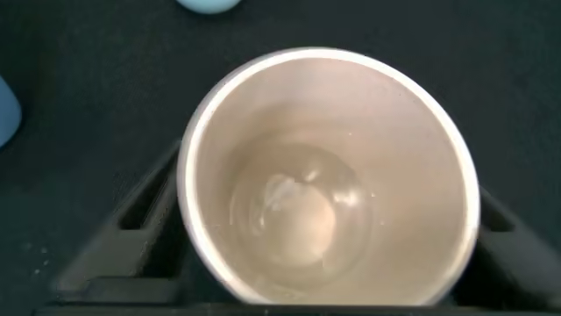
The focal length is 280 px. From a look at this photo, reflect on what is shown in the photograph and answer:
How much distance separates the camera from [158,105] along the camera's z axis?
0.624 ft

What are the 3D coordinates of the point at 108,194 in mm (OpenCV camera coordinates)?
(-98, 22, 166)

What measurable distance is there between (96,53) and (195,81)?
2.97 inches

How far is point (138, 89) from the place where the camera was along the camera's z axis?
194mm

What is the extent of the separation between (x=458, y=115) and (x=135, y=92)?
9.06 inches

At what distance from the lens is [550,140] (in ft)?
0.668

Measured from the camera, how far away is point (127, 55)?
8.00 inches

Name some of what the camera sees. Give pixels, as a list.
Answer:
- cup [324, 211]

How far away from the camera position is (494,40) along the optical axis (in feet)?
0.793

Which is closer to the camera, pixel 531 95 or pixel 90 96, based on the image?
pixel 90 96

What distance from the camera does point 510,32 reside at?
0.810ft

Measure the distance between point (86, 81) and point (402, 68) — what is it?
0.759ft

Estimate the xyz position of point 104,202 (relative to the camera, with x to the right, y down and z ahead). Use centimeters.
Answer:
(-9.9, 2.6, 16.4)

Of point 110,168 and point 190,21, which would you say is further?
point 190,21

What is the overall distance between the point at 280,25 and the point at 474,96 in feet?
0.525

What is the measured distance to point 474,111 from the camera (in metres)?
0.209

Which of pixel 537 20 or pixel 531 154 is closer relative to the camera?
pixel 531 154

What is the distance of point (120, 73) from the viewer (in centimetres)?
19.7
